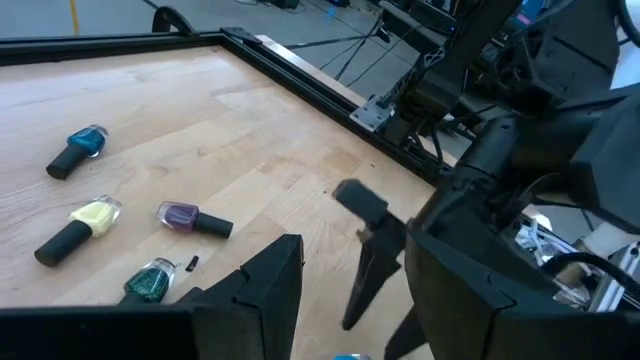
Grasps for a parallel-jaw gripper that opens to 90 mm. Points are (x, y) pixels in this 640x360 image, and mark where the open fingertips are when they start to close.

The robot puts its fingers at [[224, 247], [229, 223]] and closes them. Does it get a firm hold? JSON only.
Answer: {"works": true}

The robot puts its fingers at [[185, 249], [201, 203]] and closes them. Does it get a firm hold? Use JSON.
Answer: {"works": true}

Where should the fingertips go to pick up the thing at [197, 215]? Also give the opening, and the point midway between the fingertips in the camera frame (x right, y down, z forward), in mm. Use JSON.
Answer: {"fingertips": [[185, 242], [201, 208]], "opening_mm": 42, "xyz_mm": [-113, 36, 283]}

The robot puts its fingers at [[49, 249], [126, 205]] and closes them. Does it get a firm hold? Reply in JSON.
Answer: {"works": false, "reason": "finger_hits_object"}

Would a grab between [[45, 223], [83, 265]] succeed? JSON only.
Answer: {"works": true}

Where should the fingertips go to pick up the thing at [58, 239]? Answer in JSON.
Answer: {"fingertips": [[48, 212], [110, 256]]}

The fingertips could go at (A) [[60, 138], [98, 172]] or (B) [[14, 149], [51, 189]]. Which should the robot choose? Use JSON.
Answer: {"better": "A", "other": "slips"}

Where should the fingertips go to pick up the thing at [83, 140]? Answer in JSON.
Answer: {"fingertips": [[58, 132], [106, 176]]}

